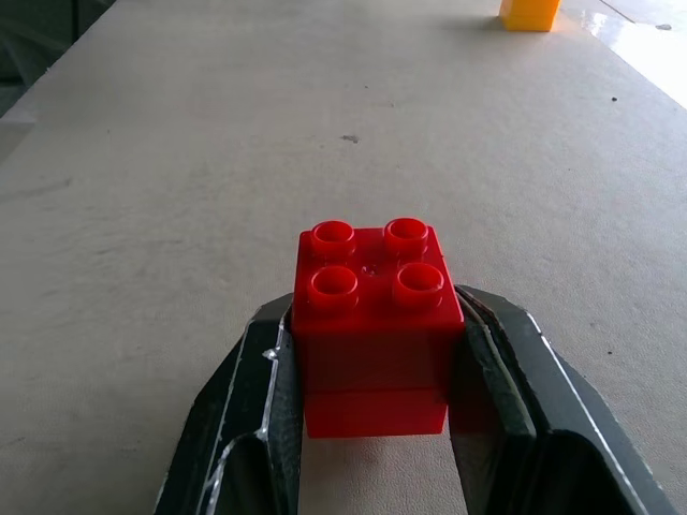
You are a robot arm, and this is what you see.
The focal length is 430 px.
- the point at column 135, row 295 observed depth: 0.134m.
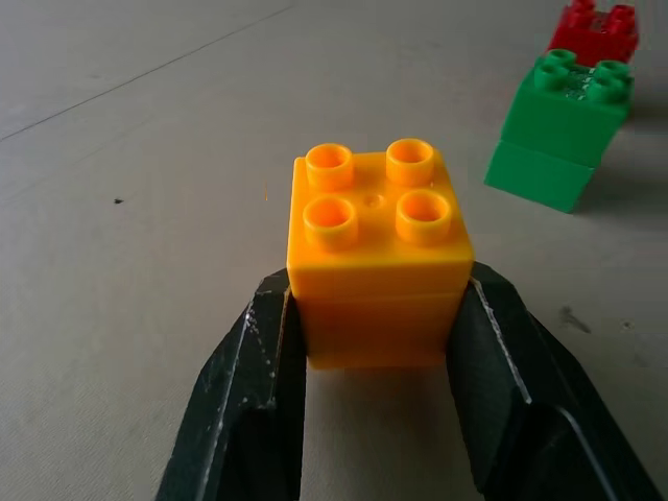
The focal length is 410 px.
- the point at column 306, row 232 observed depth: 0.075m.
